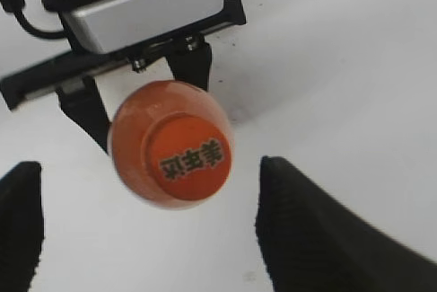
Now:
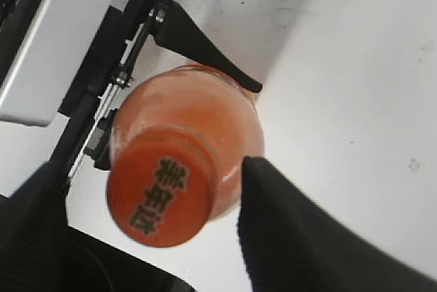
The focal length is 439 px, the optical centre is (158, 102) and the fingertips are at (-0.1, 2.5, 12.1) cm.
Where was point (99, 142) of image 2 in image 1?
[74, 91]
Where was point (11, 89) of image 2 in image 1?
[105, 10]
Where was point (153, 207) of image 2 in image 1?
[185, 164]
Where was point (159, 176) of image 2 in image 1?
[204, 148]
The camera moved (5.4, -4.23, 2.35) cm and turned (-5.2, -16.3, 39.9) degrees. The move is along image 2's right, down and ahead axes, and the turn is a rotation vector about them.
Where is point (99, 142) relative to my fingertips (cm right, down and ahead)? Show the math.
Match in image 1: (74, 91)
Lens distortion: small
With the camera's turn undone = (74, 91) rotated by (5.2, 16.3, -39.9) degrees = (189, 68)
Parallax in x = 189 - 99 = 90 px
Pixels from centre = 189 - 158 = 31 px
Depth = (focal length * move right - pixels from centre * move ahead) / parallax = (439 * 5.4 - 31 * 2.35) / 90 = (2370.6 - 72.85) / 90 = 2297.75 / 90 = 25.5 cm
Right of the camera = (x - centre x) * depth / focal length = (99 - 158) * 25.5 / 439 = -3.4 cm
Down from the camera = (y - centre y) * depth / focal length = (142 - 102) * 25.5 / 439 = 2.3 cm
Offset = (right, down, depth) - fingertips = (-3.4, 2.3, 25.5) - (-0.1, 2.5, 12.1) = (-3.3, -0.2, 13.4) cm
Between the fingers? no
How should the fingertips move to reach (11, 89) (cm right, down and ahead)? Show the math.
Match in image 1: (105, 10)
Lens distortion: small
With the camera's turn undone = (105, 10) rotated by (5.2, 16.3, -39.9) degrees = (160, -14)
Parallax in x = 160 - 11 = 149 px
Pixels from centre = 160 - 158 = 2 px
Depth = (focal length * move right - pixels from centre * move ahead) / parallax = (439 * 5.4 - 2 * 2.35) / 149 = (2370.6 - 4.7) / 149 = 2365.9 / 149 = 15.9 cm
Right of the camera = (x - centre x) * depth / focal length = (11 - 158) * 15.9 / 439 = -5.3 cm
Down from the camera = (y - centre y) * depth / focal length = (89 - 102) * 15.9 / 439 = -0.5 cm
Offset = (right, down, depth) - fingertips = (-5.3, -0.5, 15.9) - (-0.1, 2.5, 12.1) = (-5.2, -3.0, 3.8) cm
Between the fingers? no
